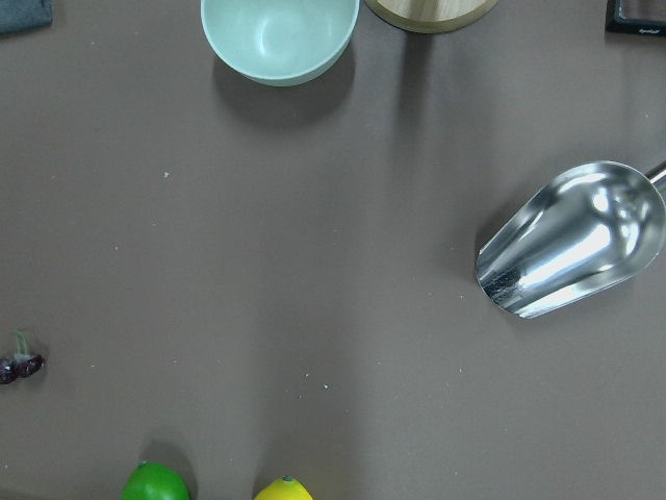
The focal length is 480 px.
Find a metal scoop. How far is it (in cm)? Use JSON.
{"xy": [590, 229], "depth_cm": 39.0}
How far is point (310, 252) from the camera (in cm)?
44.0
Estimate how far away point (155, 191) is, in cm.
45.9
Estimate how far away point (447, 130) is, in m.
0.436
